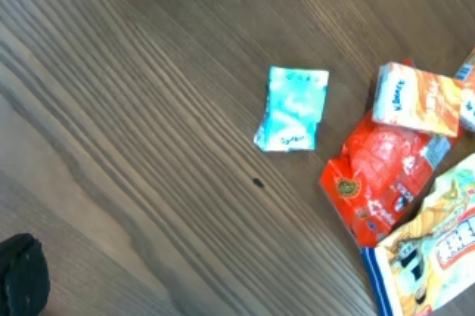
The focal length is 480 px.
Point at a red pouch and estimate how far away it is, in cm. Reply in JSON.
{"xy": [378, 174], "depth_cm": 43.0}
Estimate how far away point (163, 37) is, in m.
0.39
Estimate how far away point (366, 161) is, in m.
0.43
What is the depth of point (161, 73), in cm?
39.3
